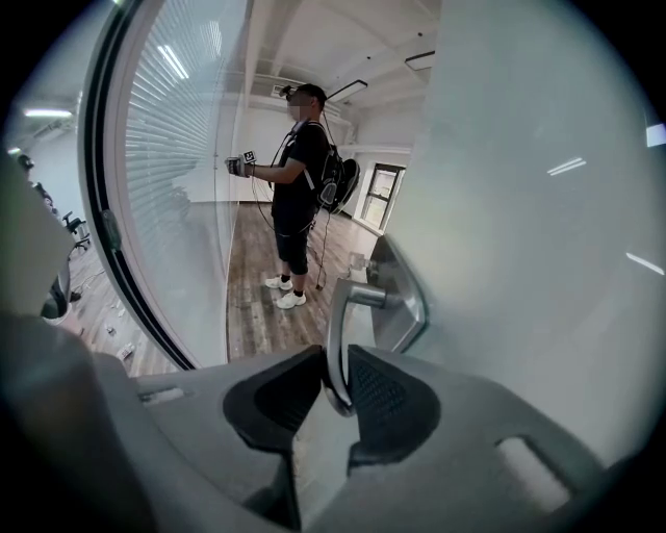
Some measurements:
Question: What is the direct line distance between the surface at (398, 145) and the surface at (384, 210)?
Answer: roughly 1601 millimeters

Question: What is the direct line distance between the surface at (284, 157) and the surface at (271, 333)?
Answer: roughly 1268 millimeters

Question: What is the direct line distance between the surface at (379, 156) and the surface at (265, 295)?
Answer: roughly 4124 millimeters

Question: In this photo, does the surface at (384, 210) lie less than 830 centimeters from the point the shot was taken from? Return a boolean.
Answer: true

